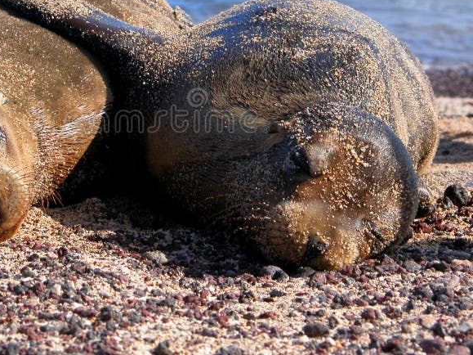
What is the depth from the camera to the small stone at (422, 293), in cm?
407.8
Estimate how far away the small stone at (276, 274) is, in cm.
437.9
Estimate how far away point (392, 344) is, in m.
3.49
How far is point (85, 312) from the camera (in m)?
3.77
